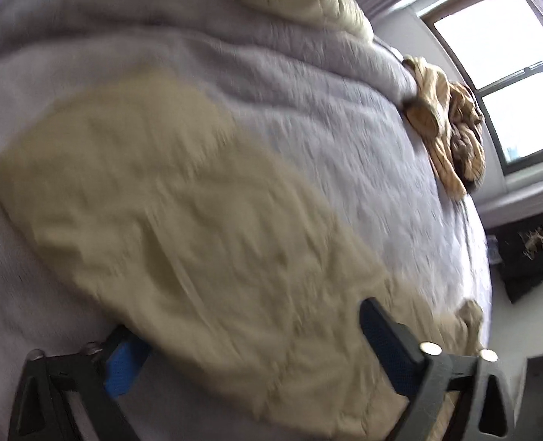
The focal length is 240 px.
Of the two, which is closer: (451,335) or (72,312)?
(72,312)

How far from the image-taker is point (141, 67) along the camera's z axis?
0.399ft

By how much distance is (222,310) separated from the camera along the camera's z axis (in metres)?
0.103

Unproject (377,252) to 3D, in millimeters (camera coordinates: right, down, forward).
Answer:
(114, 33, 234)

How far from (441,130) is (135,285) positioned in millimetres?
724

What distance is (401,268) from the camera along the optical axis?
0.258 metres

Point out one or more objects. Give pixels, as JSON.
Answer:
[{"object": "window", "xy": [508, 65]}]

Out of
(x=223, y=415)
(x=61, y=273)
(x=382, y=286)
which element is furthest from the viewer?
(x=382, y=286)

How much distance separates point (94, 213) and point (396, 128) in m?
0.509

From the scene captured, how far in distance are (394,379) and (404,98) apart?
23.30 inches

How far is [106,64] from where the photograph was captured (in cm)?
10.6

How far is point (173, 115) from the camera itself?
0.386ft

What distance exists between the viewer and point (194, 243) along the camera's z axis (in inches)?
4.13

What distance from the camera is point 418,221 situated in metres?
0.335

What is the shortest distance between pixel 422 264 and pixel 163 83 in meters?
0.379

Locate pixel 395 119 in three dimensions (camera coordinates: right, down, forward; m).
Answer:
(0.274, -0.223, 0.434)

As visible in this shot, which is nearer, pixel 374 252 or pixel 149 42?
pixel 149 42

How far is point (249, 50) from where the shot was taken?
0.189 m
